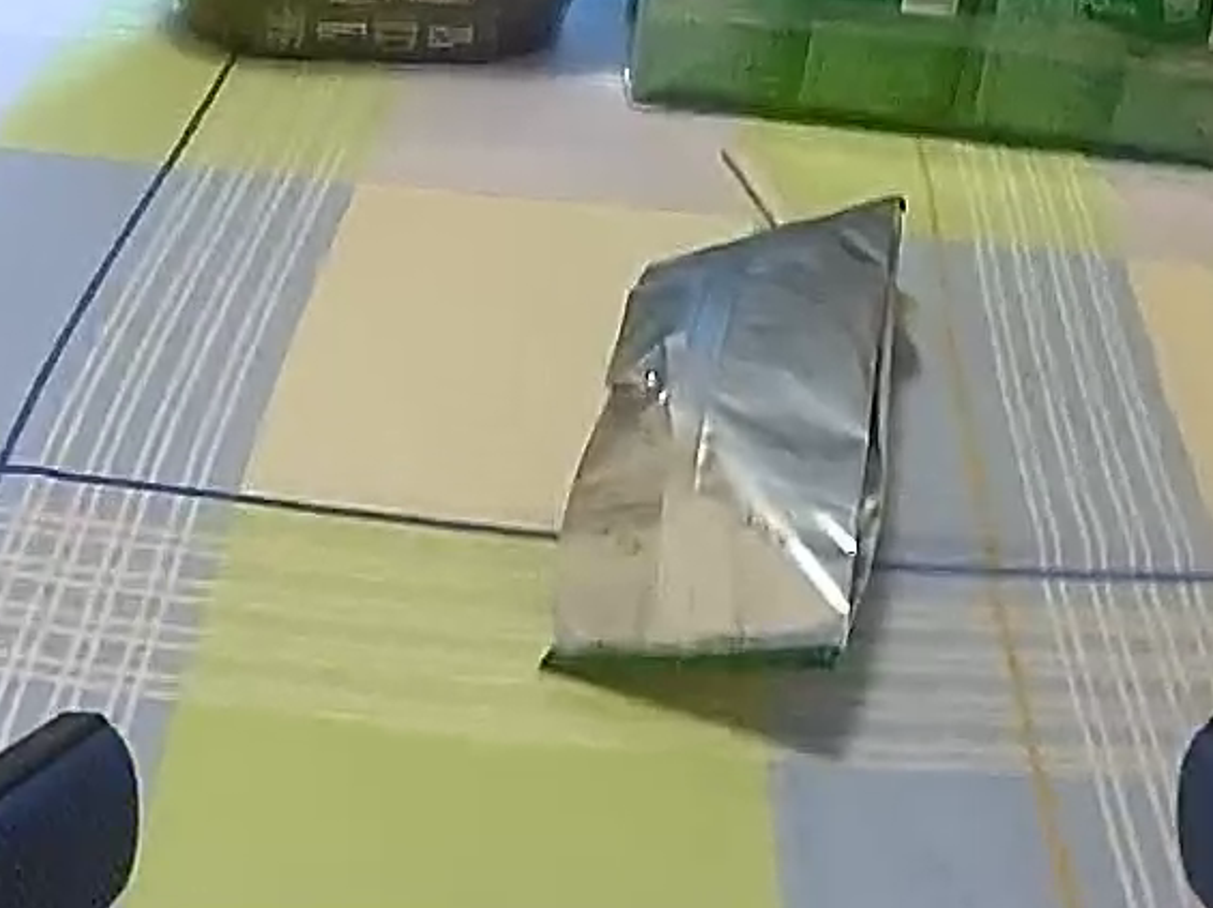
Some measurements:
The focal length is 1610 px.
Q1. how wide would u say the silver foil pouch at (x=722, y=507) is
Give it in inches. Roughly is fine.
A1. 3 in

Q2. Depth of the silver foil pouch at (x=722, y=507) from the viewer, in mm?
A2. 406 mm

